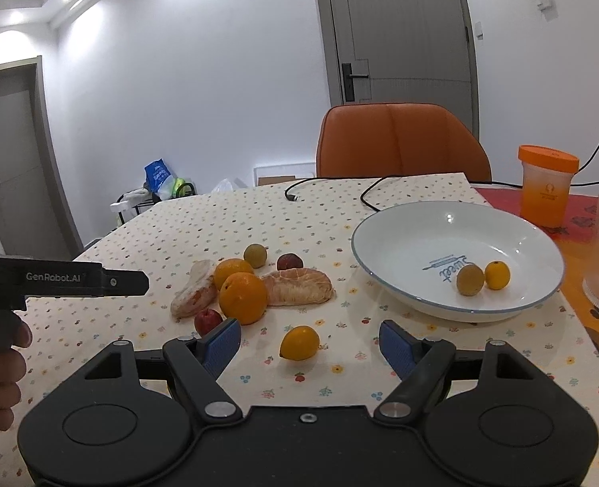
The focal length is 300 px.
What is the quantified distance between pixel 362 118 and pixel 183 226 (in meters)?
0.485

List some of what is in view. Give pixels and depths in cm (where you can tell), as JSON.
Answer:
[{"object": "red fruit", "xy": [207, 321]}, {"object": "orange chair", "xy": [400, 140], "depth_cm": 69.9}, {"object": "green fruit", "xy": [256, 255]}, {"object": "orange-lidded cup", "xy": [546, 180], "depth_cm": 29.0}, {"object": "white plate", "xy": [400, 232], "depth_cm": 30.6}, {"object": "dark plum", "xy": [290, 261], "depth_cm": 28.3}]

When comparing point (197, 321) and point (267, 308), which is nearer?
point (197, 321)

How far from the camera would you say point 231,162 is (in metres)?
1.836

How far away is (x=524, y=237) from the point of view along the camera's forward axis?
0.794 feet

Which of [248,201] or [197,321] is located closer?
[197,321]

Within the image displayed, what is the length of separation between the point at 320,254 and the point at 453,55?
1.660 metres

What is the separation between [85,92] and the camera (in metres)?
1.734

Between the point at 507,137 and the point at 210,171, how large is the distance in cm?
175.8

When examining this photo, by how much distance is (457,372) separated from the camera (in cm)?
7.8

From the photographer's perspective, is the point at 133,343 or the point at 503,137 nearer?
the point at 133,343

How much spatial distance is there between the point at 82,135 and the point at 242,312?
8.747 feet

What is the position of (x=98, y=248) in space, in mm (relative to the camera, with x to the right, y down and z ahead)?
(-361, 6, 447)

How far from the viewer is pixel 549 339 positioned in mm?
158

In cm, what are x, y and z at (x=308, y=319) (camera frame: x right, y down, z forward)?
(0.7, 6.0, 23.2)

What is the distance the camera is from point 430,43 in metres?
1.268

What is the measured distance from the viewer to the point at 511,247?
252 millimetres

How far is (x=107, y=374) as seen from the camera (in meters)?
0.070
